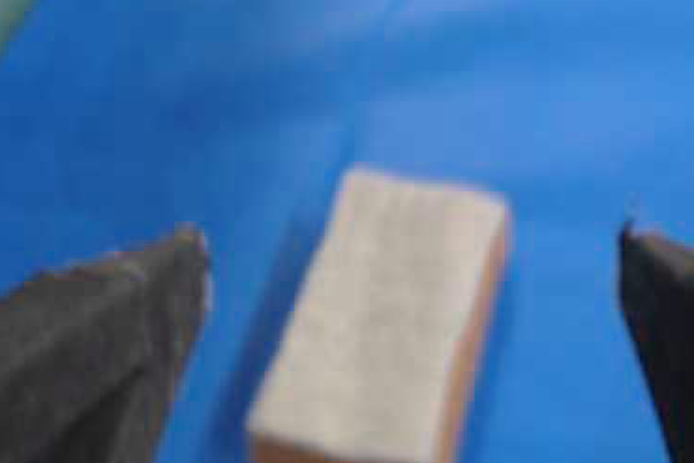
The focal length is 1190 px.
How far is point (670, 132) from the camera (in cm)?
43.1
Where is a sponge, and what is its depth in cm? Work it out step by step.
Position in the image: (383, 332)
Edge pixels: (290, 313), (479, 361)
Apparent size = √((479 - 290)² + (361 - 313)²) = 195 px
Actual size ≈ 5.9 cm
Depth = focal length · actual size / apparent size = 1190 · 5.9 / 195 = 36.0 cm
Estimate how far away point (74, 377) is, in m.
0.118
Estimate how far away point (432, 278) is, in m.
0.350
